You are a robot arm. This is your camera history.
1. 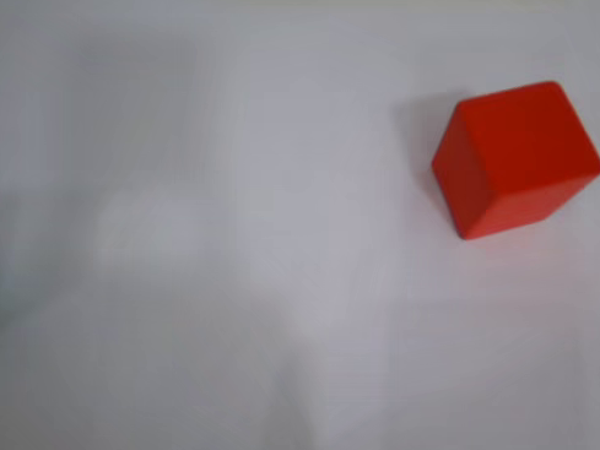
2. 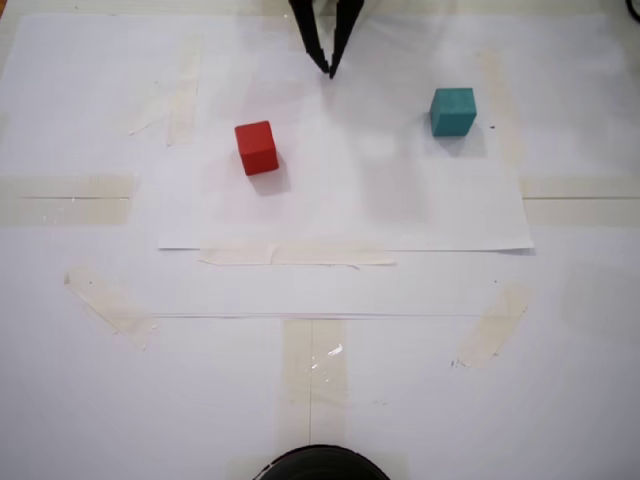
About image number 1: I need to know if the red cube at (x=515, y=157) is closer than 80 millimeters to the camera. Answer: no
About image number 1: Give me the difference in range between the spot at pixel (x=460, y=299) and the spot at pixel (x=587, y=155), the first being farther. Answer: 23 millimeters
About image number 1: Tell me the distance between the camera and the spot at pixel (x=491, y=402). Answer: 131 millimeters
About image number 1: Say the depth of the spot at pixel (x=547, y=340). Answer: 137 millimeters
